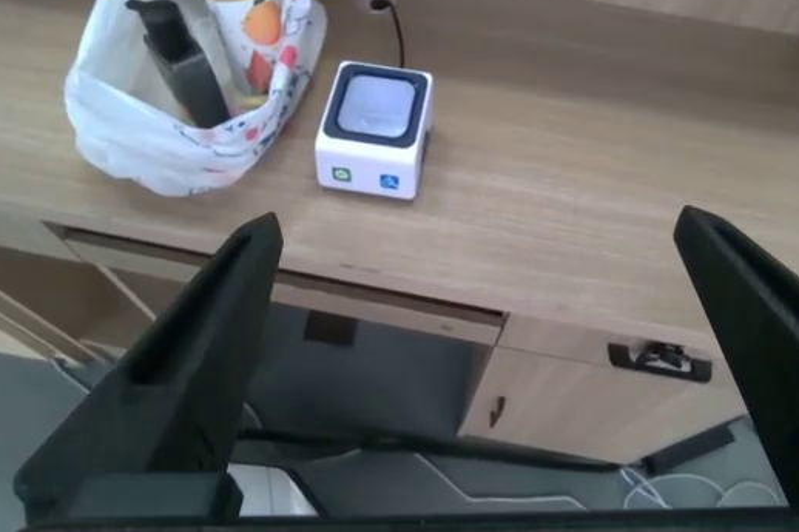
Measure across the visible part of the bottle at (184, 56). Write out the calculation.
Real size: about 4.2 cm
Endpoints: (158, 70), (201, 48)
Size in the image = sqrt((201 - 158)^2 + (70 - 48)^2) = 48 px
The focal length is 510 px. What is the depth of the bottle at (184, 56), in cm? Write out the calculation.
Distance = focal length * real size / size in the image = 510 * 4.2 / 48 = 44.6 cm
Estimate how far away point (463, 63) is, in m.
0.606
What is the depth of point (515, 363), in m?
0.619
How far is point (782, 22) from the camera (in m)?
0.660
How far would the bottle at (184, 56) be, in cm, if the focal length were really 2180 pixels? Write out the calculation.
Distance = focal length * real size / size in the image = 2180 * 4.2 / 48 = 190.8 cm
